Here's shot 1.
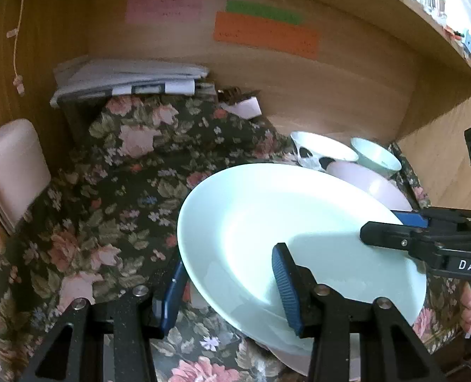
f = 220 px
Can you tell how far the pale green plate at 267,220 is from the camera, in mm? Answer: 156 mm
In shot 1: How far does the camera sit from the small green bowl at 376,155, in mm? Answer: 472 mm
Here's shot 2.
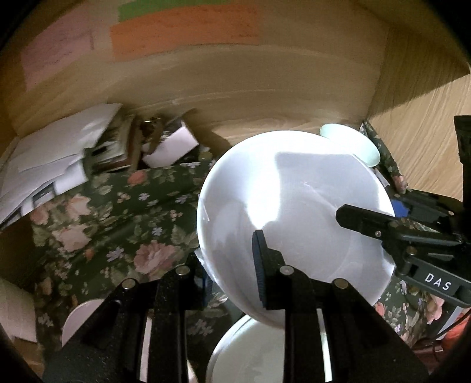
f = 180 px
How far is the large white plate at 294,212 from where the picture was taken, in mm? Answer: 144 mm
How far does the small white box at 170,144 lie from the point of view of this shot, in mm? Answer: 212 mm
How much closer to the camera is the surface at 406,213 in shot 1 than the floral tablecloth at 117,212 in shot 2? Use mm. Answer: 24 mm
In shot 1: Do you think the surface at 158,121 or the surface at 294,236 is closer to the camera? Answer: the surface at 294,236
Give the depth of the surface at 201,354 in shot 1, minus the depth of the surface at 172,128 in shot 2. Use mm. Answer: -70 mm
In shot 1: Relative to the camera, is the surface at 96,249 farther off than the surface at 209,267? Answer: yep
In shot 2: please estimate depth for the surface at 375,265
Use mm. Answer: 99 mm
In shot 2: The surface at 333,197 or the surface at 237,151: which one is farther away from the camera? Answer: the surface at 333,197
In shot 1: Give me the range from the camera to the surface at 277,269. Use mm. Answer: 109 mm
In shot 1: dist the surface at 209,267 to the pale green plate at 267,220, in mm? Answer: 64 mm
